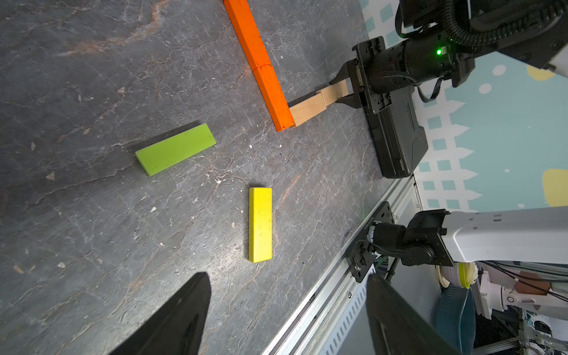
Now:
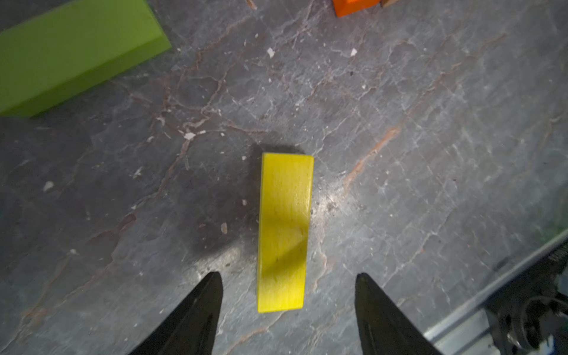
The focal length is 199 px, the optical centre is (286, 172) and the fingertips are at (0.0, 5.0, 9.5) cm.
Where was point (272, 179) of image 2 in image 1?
[257, 198]
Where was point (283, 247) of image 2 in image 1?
[262, 228]
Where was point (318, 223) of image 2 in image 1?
[273, 219]
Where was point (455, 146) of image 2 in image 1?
[321, 182]
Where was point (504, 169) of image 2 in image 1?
[340, 190]
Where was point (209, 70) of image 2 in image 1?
[227, 154]
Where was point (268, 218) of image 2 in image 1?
[256, 215]
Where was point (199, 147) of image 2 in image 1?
[223, 187]
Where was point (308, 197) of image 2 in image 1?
[271, 206]
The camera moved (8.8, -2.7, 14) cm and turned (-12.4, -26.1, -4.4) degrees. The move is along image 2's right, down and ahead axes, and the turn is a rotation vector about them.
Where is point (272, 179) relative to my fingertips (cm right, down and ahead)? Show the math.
Same point in image 1: (257, 198)
Lens distortion: small
Corrected for the turn = (257, 198) rotated by (12.4, 26.1, 4.4) degrees = (350, 155)
Shift in x = 350 - 272 = 78 px
Pixels from centre = 350 - 286 = 64 px
Depth = (focal length · move right - pixels from centre · move ahead) / shift = (199 · 8.8 - 64 · 14) / 78 = (1751.2 - 896) / 78 = 855.2 / 78 = 11.0 cm
Right of the camera = (x - centre x) · depth / focal length = (272 - 286) · 11.0 / 199 = -0.8 cm
Down from the camera = (y - centre y) · depth / focal length = (179 - 172) · 11.0 / 199 = 0.4 cm
Offset = (right, down, depth) - fingertips = (-0.8, 0.4, 11.0) - (0.0, 5.0, 9.5) = (-0.8, -4.6, 1.5) cm
Would the fingertips close on that exact spot? no
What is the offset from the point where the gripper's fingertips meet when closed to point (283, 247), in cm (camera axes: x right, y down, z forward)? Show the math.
Same point in image 1: (262, 228)
Lens distortion: small
Corrected for the turn = (262, 228) rotated by (12.4, 26.1, 4.4) degrees = (352, 186)
Shift in x = 352 - 283 = 69 px
Pixels from centre = 352 - 286 = 66 px
Depth = (focal length · move right - pixels from centre · move ahead) / shift = (199 · 8.8 - 66 · 14) / 69 = (1751.2 - 924) / 69 = 827.2 / 69 = 12.0 cm
Right of the camera ≈ -0.1 cm
Down from the camera ≈ 4.2 cm
Offset = (right, down, depth) - fingertips = (-0.1, 4.2, 12.0) - (0.0, 5.0, 9.5) = (-0.1, -0.8, 2.5) cm
Would the fingertips close on that exact spot? no
